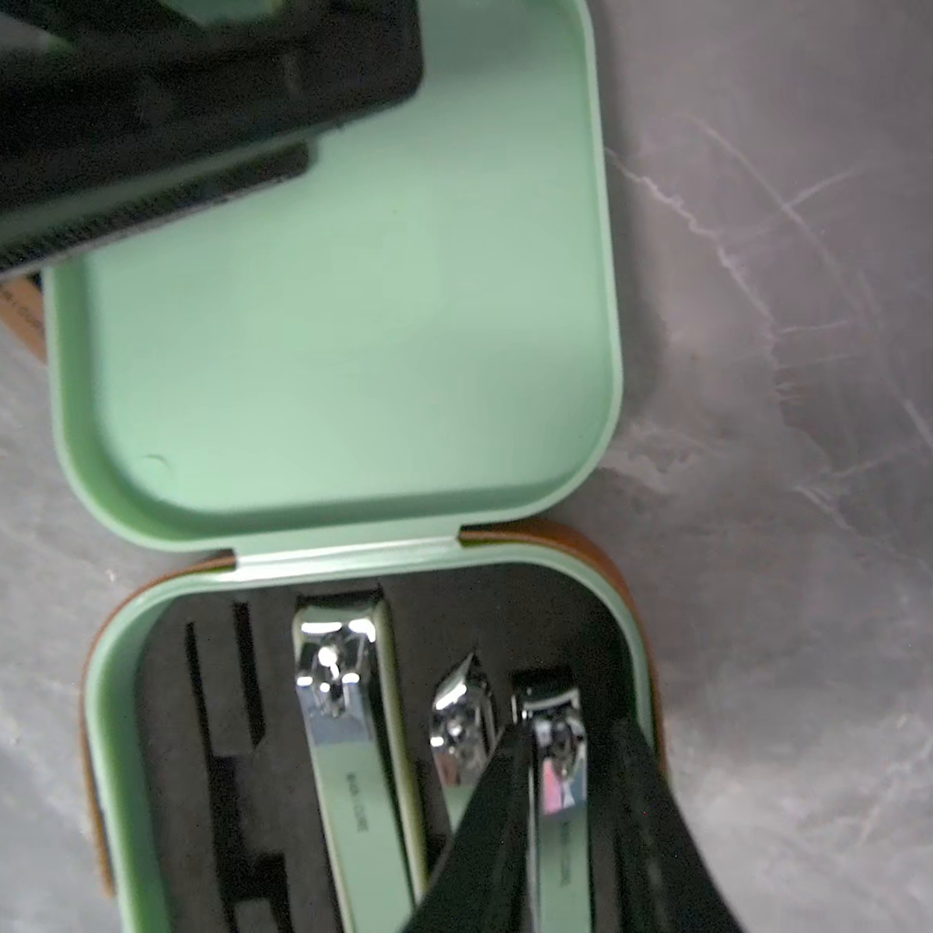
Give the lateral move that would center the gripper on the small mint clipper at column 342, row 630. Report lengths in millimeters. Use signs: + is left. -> +38
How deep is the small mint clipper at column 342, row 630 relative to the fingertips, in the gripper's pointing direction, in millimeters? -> 11
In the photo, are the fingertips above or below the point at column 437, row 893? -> above
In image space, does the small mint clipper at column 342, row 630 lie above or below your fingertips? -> above
